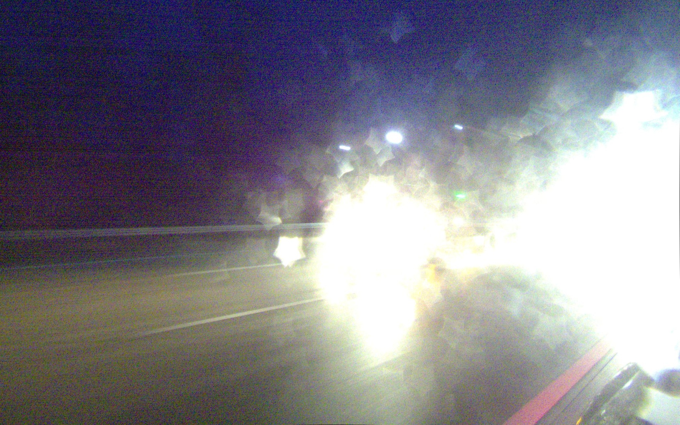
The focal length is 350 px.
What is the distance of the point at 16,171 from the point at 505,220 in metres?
29.6

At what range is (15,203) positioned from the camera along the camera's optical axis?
948 inches

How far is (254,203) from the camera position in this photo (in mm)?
45830

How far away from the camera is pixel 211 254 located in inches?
467

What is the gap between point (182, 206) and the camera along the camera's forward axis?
62328mm

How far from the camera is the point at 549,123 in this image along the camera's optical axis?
59.1 m

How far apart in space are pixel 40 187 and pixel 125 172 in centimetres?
2079

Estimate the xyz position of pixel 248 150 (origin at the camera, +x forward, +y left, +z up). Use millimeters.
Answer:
(45593, 11320, 7231)

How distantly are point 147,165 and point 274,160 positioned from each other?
1945cm

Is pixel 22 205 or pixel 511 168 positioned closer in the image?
pixel 511 168

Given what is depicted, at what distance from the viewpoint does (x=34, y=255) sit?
488 inches

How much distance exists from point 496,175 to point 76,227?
15.4m

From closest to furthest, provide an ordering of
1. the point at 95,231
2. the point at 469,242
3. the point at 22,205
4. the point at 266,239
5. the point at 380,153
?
the point at 380,153 → the point at 469,242 → the point at 95,231 → the point at 266,239 → the point at 22,205

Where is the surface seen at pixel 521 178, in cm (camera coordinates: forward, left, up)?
(1288, -680, 106)

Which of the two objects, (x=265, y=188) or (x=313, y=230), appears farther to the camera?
(x=265, y=188)

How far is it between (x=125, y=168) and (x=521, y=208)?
48.2 m

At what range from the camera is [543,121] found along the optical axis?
5900 cm

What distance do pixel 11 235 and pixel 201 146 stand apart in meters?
44.0

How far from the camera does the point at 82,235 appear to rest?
1348cm

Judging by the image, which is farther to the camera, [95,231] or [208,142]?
[208,142]

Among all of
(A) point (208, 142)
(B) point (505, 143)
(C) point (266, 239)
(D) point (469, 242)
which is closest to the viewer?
(D) point (469, 242)

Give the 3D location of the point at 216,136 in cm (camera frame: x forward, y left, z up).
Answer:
(4355, 1479, 855)

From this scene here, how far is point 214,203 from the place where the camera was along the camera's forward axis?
131 ft
